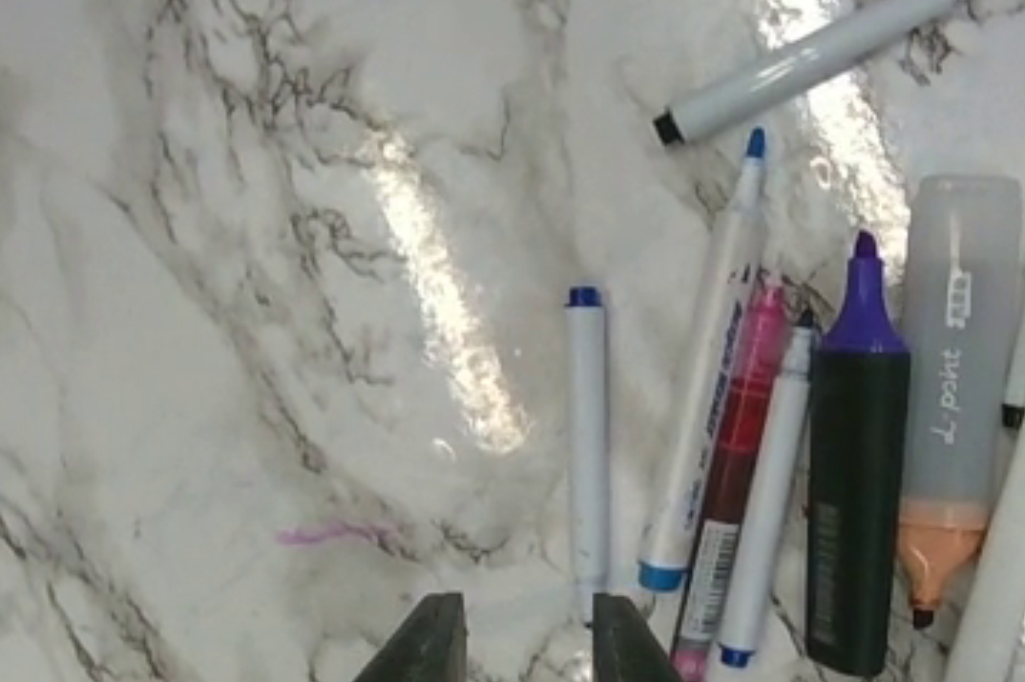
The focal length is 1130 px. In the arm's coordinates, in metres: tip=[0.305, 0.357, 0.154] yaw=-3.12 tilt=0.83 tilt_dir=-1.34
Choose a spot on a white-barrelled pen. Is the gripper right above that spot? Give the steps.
White-barrelled pen: pixel (754, 568)
Where the gripper would land: (669, 519)
Offset right in the image ≈ 0.021 m
Offset up in the image ≈ -0.011 m
Image right, in the arm's axes = (cos(yaw), sin(yaw)) = (cos(-3.12), sin(-3.12)) = (-1.000, -0.022)
Image up, in the arm's axes = (-sin(yaw), cos(yaw)) = (0.022, -1.000)
Move = offset right · image right + offset up · image up = 0.021 · (-1.000, -0.022) + (-0.011) · (0.022, -1.000) = (-0.021, 0.011) m
Target = tip + move = (0.305, 0.357) + (-0.021, 0.011) = (0.284, 0.368) m
Length of the move = √((-0.021)² + 0.011²) = 0.024 m
Lined up (within 0.02 m)? 0.024 ≥ 0.02, so no
